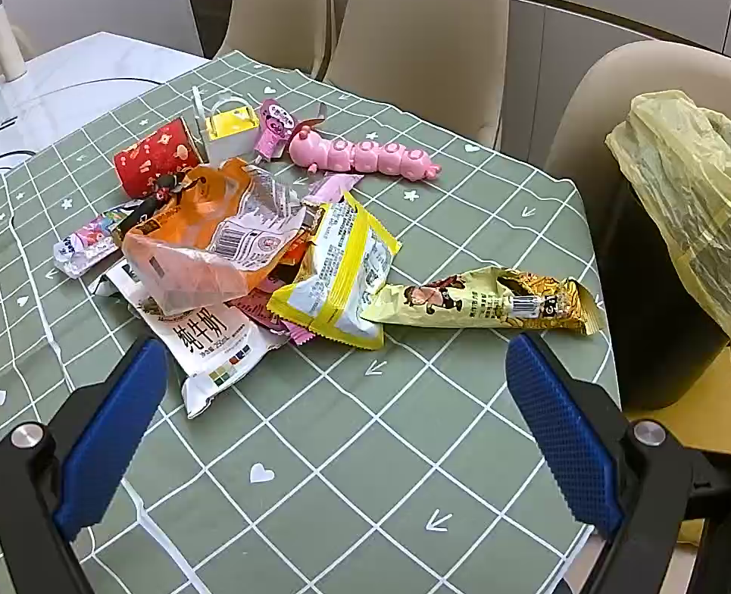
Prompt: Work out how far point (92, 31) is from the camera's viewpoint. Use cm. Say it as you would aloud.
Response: one hundred fifty-one centimetres

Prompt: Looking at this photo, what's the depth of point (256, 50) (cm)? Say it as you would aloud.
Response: one hundred thirty centimetres

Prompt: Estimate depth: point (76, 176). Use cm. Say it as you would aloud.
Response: forty-seven centimetres

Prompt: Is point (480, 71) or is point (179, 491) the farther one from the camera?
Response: point (480, 71)

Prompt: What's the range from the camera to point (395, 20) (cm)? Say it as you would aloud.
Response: ninety centimetres

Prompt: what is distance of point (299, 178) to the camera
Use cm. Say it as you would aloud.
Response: forty-four centimetres

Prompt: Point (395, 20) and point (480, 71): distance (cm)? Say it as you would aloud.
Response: twenty-three centimetres

